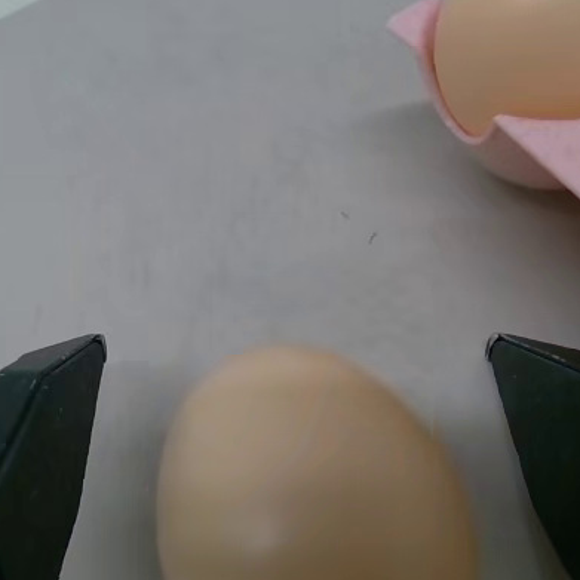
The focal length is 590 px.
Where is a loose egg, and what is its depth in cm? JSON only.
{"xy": [316, 511], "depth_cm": 6.9}
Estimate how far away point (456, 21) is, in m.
0.099
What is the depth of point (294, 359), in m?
0.083
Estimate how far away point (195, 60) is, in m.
0.169
